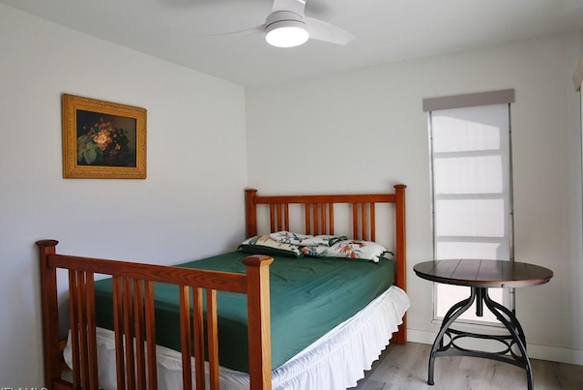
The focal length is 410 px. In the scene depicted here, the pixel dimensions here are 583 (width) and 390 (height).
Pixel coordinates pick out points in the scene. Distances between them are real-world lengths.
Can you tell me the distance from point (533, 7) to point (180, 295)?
2.54m

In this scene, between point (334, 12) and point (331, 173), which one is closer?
point (334, 12)

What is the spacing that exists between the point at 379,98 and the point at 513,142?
1.10 meters

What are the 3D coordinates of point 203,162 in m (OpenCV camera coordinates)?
(-0.78, -0.29, 3.59)

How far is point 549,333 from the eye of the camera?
114 inches

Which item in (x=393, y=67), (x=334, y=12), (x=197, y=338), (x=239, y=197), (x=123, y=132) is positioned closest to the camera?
(x=197, y=338)

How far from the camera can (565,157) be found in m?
2.82

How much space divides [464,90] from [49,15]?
287cm

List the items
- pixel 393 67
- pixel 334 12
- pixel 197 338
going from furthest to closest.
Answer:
pixel 393 67
pixel 334 12
pixel 197 338

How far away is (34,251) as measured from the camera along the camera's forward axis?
235 cm

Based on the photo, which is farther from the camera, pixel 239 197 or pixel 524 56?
pixel 239 197

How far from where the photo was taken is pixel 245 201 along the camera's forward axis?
4.10 m

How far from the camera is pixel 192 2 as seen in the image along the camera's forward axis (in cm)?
227

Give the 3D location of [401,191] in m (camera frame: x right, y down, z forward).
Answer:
(0.90, -0.03, 3.30)

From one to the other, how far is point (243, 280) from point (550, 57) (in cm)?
272

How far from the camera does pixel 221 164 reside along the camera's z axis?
3.81 meters

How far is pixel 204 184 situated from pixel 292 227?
93 centimetres

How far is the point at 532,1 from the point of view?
234 cm

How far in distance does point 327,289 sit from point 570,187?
1.89 meters

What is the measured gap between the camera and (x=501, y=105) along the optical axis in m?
3.03

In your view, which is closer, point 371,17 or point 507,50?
point 371,17

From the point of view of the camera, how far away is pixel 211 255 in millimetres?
3685

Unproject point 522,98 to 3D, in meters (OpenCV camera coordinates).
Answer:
(1.68, -0.70, 2.96)
